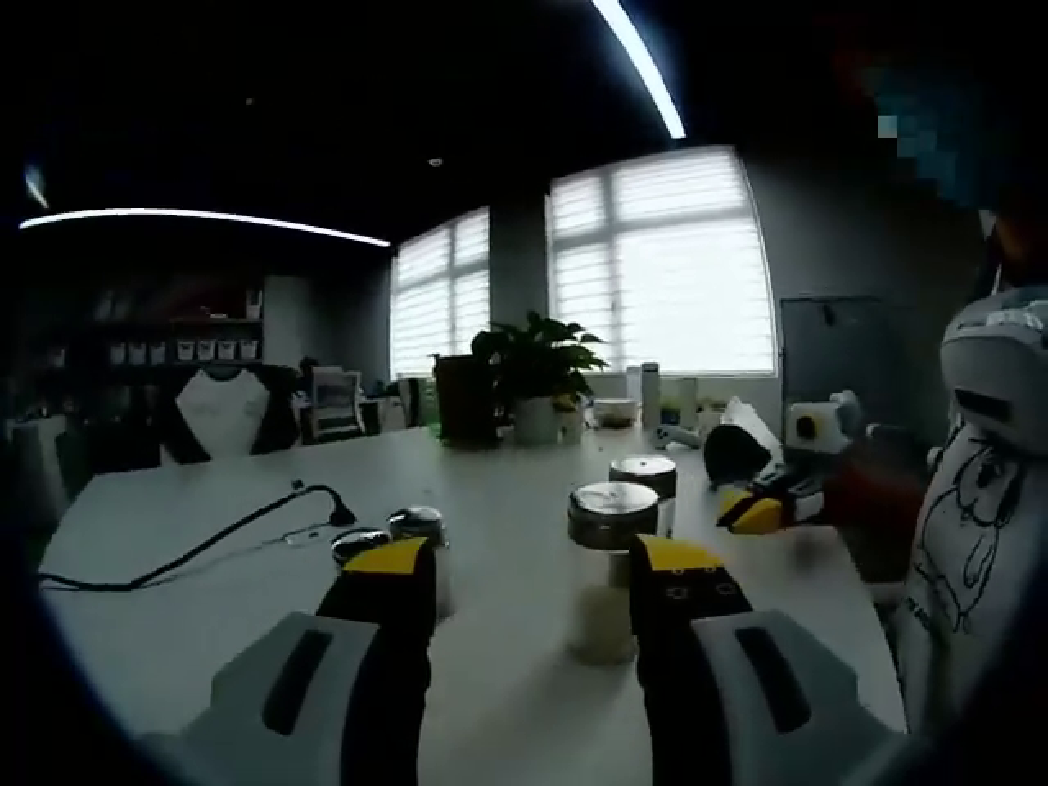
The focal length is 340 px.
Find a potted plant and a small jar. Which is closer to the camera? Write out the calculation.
Potted plant: at (536, 361), depth ≈ 95.6 cm
Small jar: at (609, 514), depth ≈ 17.1 cm
Compare the depths: 17.1 < 95.6
Closer: small jar
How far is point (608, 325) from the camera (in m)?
2.61
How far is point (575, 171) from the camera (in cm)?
258.6
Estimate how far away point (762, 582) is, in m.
0.23
